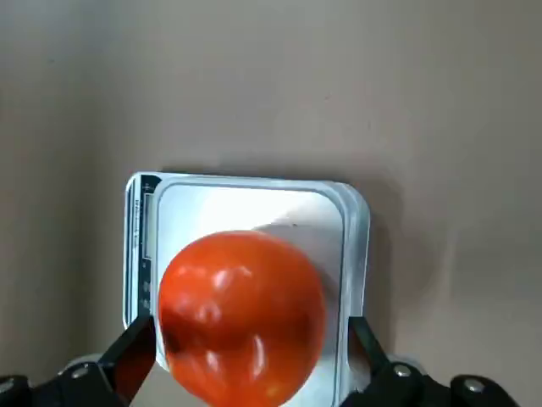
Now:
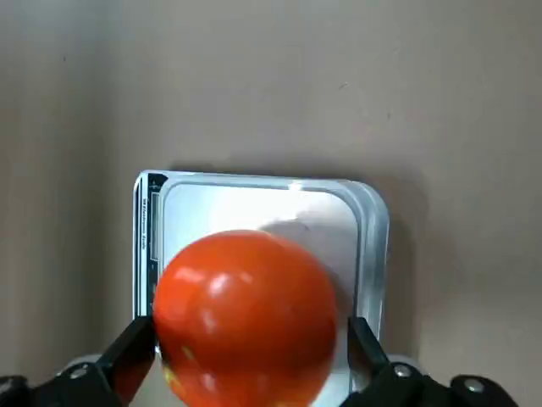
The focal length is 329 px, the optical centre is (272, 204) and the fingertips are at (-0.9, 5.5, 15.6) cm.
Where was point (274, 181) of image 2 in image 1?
[265, 182]
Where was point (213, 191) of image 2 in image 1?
[207, 191]
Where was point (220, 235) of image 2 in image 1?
[219, 235]
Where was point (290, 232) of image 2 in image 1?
[281, 230]
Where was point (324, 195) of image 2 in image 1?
[311, 195]
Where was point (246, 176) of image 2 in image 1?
[238, 178]
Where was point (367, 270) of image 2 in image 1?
[350, 264]
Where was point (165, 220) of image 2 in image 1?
[159, 220]
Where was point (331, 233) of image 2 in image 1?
[318, 230]
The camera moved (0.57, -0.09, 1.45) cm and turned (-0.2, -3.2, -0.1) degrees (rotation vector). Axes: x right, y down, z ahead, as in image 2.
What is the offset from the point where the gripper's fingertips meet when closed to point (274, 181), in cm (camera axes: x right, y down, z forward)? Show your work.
In image 1: (265, 182)
Lens distortion: small
With the camera's turn undone = (265, 182) rotated by (0.2, 3.2, 0.1) degrees = (283, 181)
Parallax in x = 283 - 274 = 9 px, too small to triangulate
Depth: about 18.1 cm
Right of the camera = (x - centre x) * depth / focal length = (274 - 272) * 18.1 / 329 = 0.1 cm
Down from the camera = (y - centre y) * depth / focal length = (181 - 204) * 18.1 / 329 = -1.3 cm
Offset = (right, down, depth) - fingertips = (0.1, -1.3, 18.1) - (-0.9, 5.5, 15.6) = (1.0, -6.8, 2.5) cm
Between the fingers? no
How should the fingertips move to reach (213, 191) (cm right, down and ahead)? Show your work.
In image 1: (207, 191)
Lens distortion: small
With the camera's turn undone = (207, 191) rotated by (0.2, 3.2, 0.1) degrees = (226, 190)
Parallax in x = 226 - 213 = 13 px
Pixels from centre = 226 - 272 = -46 px
Depth = (focal length * move right - pixels from centre * move ahead) / parallax = (329 * 0.57 - (-46) * 1.45) / 13 = (187.53 - (-66.7)) / 13 = 254.23 / 13 = 19.6 cm
Right of the camera = (x - centre x) * depth / focal length = (213 - 272) * 19.6 / 329 = -3.5 cm
Down from the camera = (y - centre y) * depth / focal length = (191 - 204) * 19.6 / 329 = -0.8 cm
Offset = (right, down, depth) - fingertips = (-3.5, -0.8, 19.6) - (-0.9, 5.5, 15.6) = (-2.6, -6.3, 4.0) cm
Between the fingers? no
